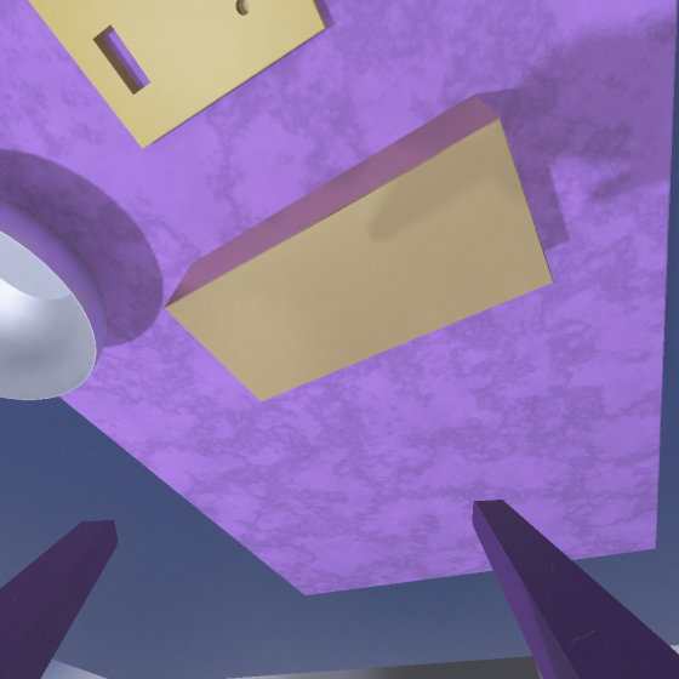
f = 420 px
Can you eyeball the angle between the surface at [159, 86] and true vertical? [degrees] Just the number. 90
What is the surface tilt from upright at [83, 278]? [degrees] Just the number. 15
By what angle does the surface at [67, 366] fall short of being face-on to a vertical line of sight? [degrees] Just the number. 67
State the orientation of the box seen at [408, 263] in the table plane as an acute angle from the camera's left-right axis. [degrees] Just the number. 31
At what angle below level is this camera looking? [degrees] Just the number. 50
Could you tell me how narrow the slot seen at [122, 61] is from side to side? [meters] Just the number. 0.015
